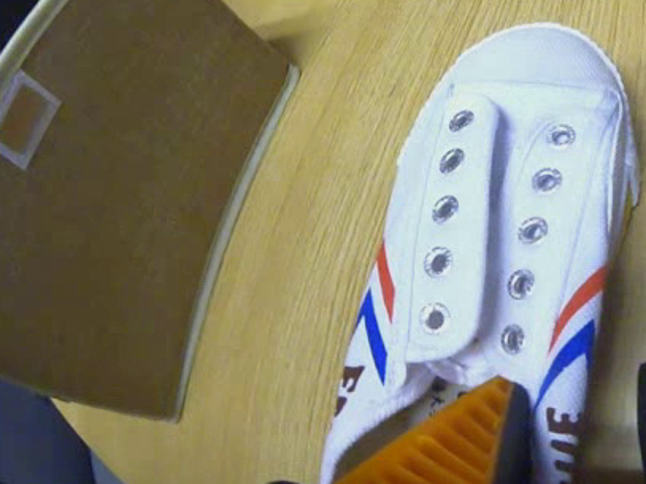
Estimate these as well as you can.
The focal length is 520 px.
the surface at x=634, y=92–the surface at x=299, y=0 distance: 12.6 inches
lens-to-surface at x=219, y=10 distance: 11.2 inches
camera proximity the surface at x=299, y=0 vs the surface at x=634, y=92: the surface at x=634, y=92
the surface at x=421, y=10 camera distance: 11.5 inches
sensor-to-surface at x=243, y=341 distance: 11.0 inches
